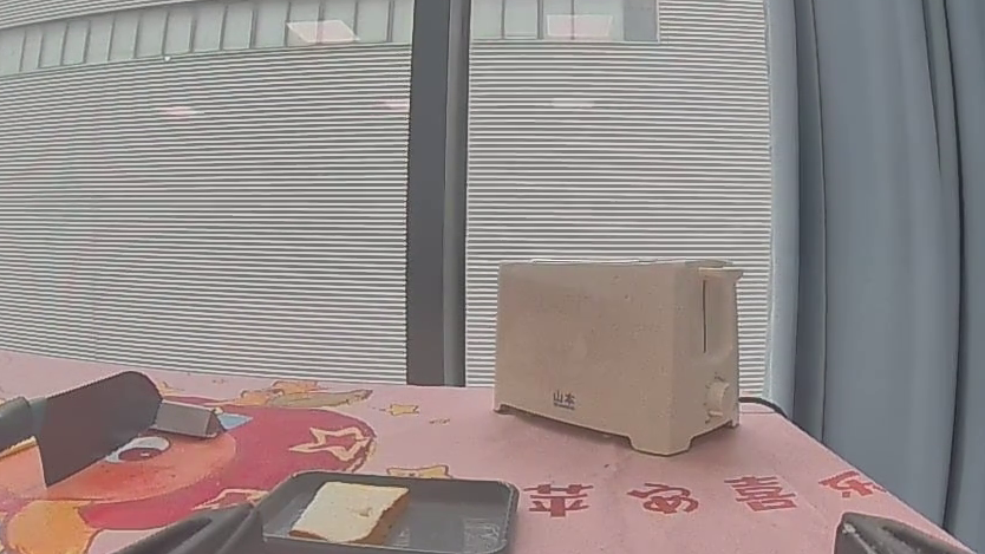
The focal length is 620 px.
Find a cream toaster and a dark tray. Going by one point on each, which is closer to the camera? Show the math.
Cream toaster: at (613, 353), depth ≈ 53.4 cm
Dark tray: at (461, 523), depth ≈ 35.8 cm
Comparison: 35.8 < 53.4
Answer: dark tray
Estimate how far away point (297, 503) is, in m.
0.368
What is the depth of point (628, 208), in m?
1.084
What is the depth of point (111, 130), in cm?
113.6
